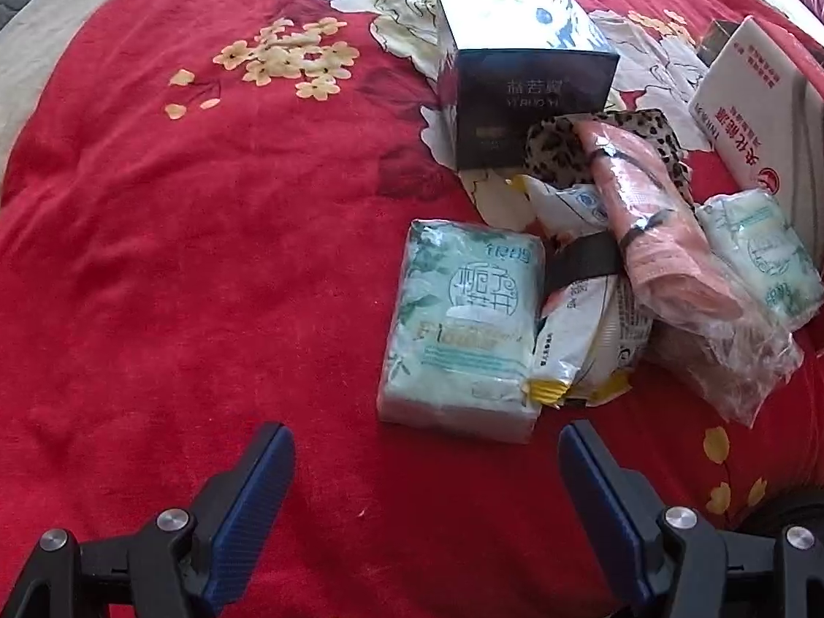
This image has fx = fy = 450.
**Question:** From the camera's view, which of the two is not the rightmost: the white pouch or the mint tissue pack?
(a) the mint tissue pack (b) the white pouch
**Answer:** (a) the mint tissue pack

**Question:** Scanning the photo from left to right, which object comes up first: the white pouch or the mint tissue pack?
(a) the mint tissue pack (b) the white pouch
**Answer:** (a) the mint tissue pack

